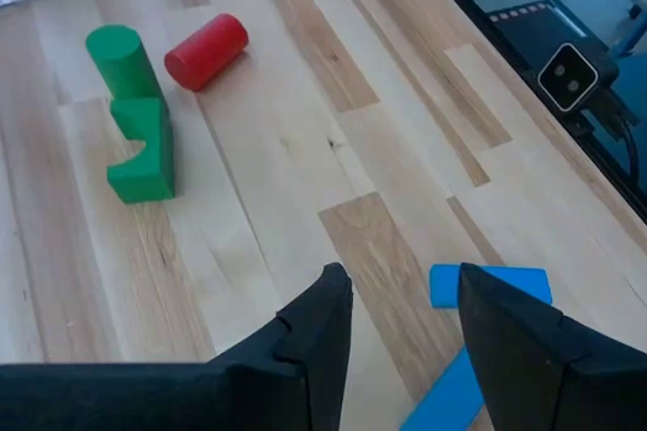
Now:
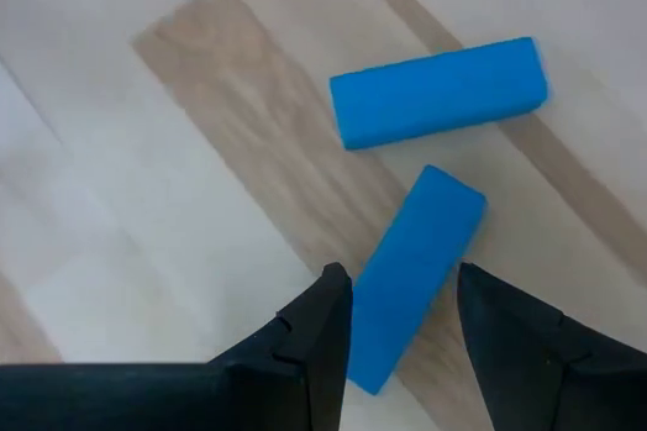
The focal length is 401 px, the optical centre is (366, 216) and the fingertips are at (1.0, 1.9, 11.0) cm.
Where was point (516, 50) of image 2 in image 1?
[535, 274]
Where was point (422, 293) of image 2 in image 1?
[475, 405]
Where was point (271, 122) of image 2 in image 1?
[391, 280]
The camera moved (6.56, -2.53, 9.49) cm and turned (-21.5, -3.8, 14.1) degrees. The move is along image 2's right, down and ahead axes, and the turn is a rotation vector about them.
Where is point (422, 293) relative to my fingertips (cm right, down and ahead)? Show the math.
In image 1: (475, 405)
Lens distortion: small
Without the rotation = (475, 405) rotated by (21.5, 3.8, -14.1) degrees = (516, 213)
Disparity in x = 516 − 422 = 94 px
Pixels from centre = 516 − 366 = 150 px
Depth = (focal length × move right − pixels from centre × move ahead) ÷ disparity = (401 × 6.56 − 150 × 9.49) ÷ 94 = (2630.56 − 1423.5) ÷ 94 = 1207.06 ÷ 94 = 12.8 cm
Right of the camera = (x − centre x) × depth ÷ focal length = (422 − 366) × 12.8 ÷ 401 = 1.8 cm
Down from the camera = (y − centre y) × depth ÷ focal length = (293 − 216) × 12.8 ÷ 401 = 2.5 cm
From the fingertips = (right, down, depth) − fingertips = (1.8, 2.5, 12.8) − (1.0, 1.9, 11.0) = (0.8, 0.6, 1.8) cm
If I closed now, would that point be between the fingertips? no
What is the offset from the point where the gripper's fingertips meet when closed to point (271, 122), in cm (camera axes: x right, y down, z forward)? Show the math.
In image 1: (391, 280)
Lens distortion: small
Without the rotation = (391, 280) rotated by (21.5, 3.8, -14.1) degrees = (415, 117)
Disparity in x = 415 − 271 = 144 px
Pixels from centre = 415 − 366 = 49 px
Depth = (focal length × move right − pixels from centre × move ahead) ÷ disparity = (401 × 6.56 − 49 × 9.49) ÷ 144 = (2630.56 − 465.01) ÷ 144 = 2165.55 ÷ 144 = 15.0 cm
Right of the camera = (x − centre x) × depth ÷ focal length = (271 − 366) × 15.0 ÷ 401 = -3.6 cm
Down from the camera = (y − centre y) × depth ÷ focal length = (122 − 216) × 15.0 ÷ 401 = -3.5 cm
From the fingertips = (right, down, depth) − fingertips = (-3.6, -3.5, 15.0) − (1.0, 1.9, 11.0) = (-4.6, -5.4, 4.0) cm
If I closed now, would that point be between the fingertips? no
